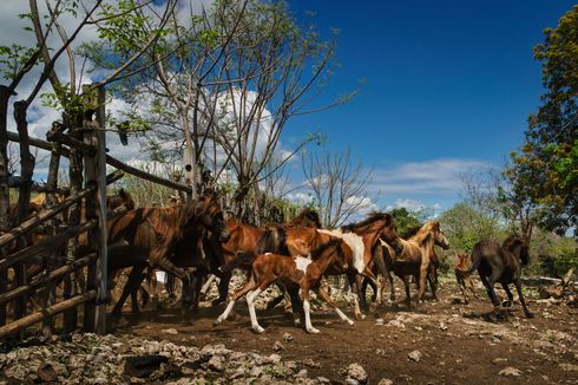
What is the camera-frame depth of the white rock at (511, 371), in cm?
655.1
